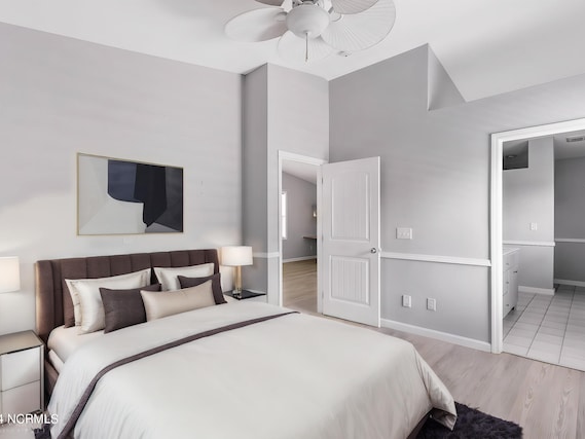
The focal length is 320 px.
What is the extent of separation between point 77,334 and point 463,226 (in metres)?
3.49

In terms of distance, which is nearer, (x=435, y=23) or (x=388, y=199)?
(x=435, y=23)

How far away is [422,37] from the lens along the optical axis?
3302 mm

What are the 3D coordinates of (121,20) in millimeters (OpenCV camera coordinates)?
(-1405, -1643, 2690)

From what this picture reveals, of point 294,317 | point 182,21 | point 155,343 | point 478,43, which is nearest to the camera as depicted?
point 155,343

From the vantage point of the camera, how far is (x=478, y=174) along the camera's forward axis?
3.17m

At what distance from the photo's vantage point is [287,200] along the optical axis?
9.38 meters

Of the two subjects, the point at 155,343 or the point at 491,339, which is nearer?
the point at 155,343

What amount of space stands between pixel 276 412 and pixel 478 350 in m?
2.73

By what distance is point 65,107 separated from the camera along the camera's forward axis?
109 inches

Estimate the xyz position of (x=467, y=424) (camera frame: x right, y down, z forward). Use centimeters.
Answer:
(108, 127, 200)

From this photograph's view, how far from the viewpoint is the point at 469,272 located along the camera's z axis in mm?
3255

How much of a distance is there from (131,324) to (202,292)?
0.56 metres

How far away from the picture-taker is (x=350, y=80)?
13.8 feet

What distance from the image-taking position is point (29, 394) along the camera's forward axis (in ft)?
7.15

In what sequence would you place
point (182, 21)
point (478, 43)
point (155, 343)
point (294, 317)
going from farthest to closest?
point (478, 43)
point (182, 21)
point (294, 317)
point (155, 343)

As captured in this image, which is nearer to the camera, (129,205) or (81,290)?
(81,290)

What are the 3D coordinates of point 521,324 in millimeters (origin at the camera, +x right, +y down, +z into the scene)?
(2733, 1250, 3848)

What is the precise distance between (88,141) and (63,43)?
816 mm

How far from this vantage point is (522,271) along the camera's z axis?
5.51 metres

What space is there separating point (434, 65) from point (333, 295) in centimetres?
299

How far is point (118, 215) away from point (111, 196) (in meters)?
0.18

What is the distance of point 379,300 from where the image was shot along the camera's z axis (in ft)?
12.6
